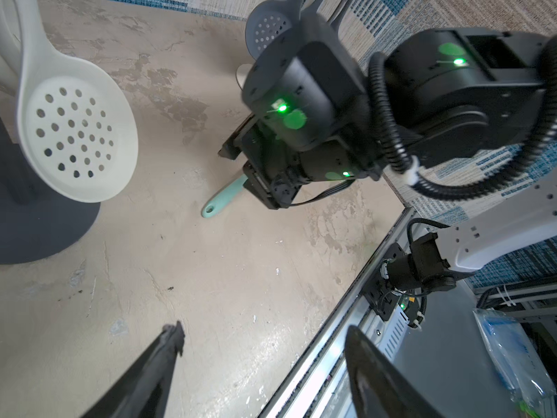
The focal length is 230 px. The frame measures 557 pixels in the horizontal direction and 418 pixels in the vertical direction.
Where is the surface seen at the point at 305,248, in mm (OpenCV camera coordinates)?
(47, 67, 437)

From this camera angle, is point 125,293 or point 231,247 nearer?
point 125,293

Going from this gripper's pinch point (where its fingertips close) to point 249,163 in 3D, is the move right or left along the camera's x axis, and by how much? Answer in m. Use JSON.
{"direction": "left", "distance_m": 0.026}

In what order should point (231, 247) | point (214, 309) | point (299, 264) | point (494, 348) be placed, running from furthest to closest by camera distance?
point (494, 348)
point (299, 264)
point (231, 247)
point (214, 309)

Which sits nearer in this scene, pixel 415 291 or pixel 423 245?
pixel 423 245

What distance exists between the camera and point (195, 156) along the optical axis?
1.262ft

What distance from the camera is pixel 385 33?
2.124 ft

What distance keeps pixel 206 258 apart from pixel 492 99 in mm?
317

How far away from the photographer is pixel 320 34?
0.13m

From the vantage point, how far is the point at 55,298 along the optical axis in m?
0.23

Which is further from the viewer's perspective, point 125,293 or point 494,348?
point 494,348

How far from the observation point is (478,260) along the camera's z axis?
0.38 metres

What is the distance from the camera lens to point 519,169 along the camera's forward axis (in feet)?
0.50

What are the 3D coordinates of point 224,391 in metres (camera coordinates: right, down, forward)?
(-0.065, 0.201, 0.277)

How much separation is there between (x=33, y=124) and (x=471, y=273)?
1.862ft

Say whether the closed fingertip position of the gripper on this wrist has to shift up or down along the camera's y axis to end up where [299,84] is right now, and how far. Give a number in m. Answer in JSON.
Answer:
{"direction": "up", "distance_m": 0.116}

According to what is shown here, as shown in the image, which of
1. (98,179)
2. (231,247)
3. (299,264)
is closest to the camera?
(98,179)

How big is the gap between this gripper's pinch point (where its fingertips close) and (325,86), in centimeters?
13.2

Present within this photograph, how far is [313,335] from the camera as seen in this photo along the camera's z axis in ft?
1.23

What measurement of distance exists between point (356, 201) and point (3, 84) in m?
0.58

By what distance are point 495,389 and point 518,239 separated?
444 millimetres

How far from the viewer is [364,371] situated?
0.277ft

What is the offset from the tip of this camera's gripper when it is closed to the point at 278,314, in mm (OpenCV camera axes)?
(5, 99, 259)

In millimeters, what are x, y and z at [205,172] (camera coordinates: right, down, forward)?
(-124, -57, 383)

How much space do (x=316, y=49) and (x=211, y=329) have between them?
300mm

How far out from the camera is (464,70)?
0.459 ft

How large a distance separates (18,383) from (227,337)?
0.639ft
